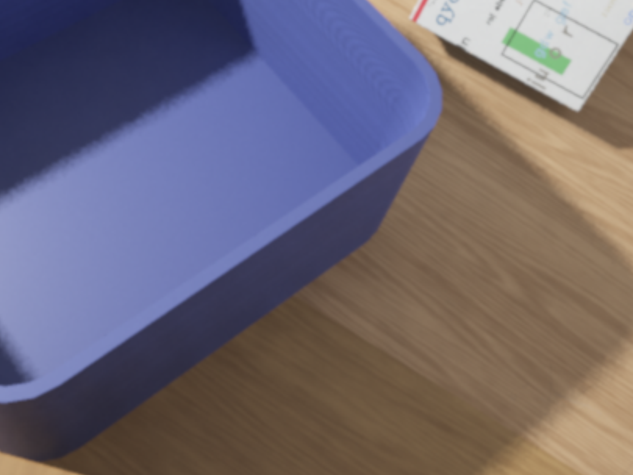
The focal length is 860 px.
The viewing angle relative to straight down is 28 deg.
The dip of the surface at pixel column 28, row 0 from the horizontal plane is 90 deg.
